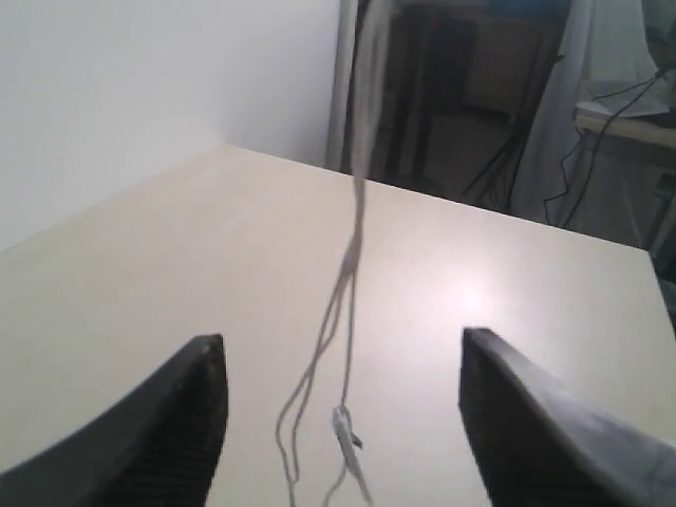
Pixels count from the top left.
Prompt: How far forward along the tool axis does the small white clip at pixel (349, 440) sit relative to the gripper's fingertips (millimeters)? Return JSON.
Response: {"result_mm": 228}

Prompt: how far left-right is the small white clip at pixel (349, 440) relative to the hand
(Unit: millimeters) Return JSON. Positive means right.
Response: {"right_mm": 9}

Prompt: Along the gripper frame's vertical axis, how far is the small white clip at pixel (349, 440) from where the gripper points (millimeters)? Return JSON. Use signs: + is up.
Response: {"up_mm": -230}

